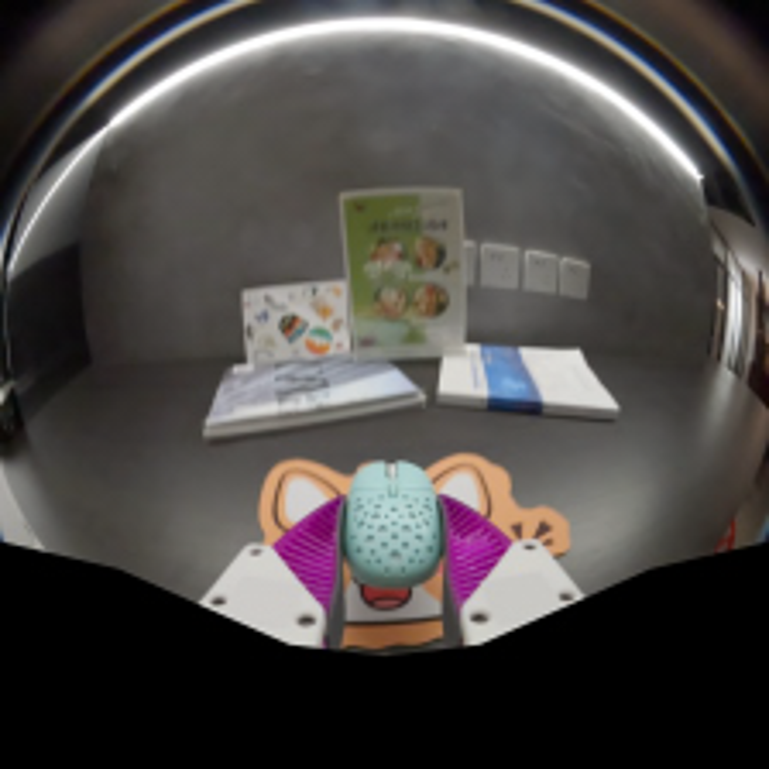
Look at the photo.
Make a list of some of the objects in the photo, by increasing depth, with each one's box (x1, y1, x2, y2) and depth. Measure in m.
- orange cartoon mouse pad: [257, 453, 570, 649]; 0.266 m
- white paperback book: [203, 360, 426, 439]; 0.411 m
- white and blue book: [436, 343, 621, 419]; 0.462 m
- green menu sign: [340, 189, 467, 357]; 0.485 m
- white wall socket: [481, 244, 522, 288]; 0.557 m
- white wall socket: [525, 251, 560, 295]; 0.558 m
- white patterned card: [244, 282, 350, 364]; 0.559 m
- white wall socket: [560, 257, 590, 299]; 0.564 m

